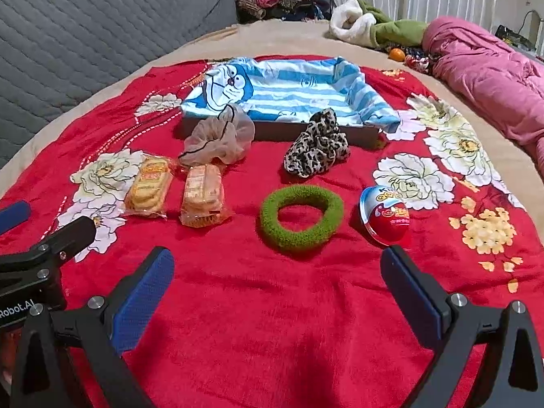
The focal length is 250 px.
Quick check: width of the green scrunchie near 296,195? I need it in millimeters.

73

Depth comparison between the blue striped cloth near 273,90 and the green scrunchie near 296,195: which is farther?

blue striped cloth

